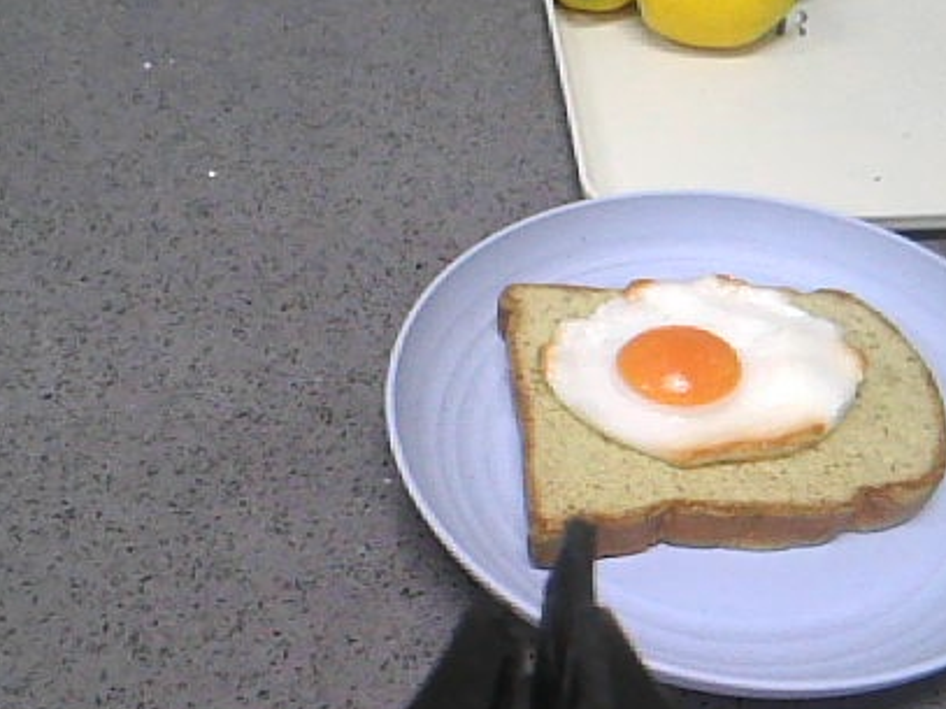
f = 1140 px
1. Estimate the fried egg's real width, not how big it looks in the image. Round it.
Roughly 4 inches.
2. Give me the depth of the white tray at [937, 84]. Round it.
Roughly 23 inches.
